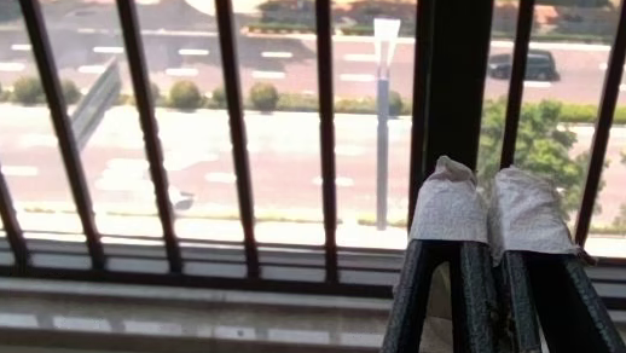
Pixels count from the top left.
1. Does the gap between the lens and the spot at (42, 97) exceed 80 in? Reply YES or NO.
NO
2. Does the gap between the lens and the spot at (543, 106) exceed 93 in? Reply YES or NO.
NO
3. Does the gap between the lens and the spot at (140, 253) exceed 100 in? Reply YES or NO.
NO
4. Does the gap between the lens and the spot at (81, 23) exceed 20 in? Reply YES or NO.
YES
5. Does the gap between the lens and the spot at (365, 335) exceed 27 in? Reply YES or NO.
YES
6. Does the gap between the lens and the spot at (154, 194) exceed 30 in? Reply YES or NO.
YES
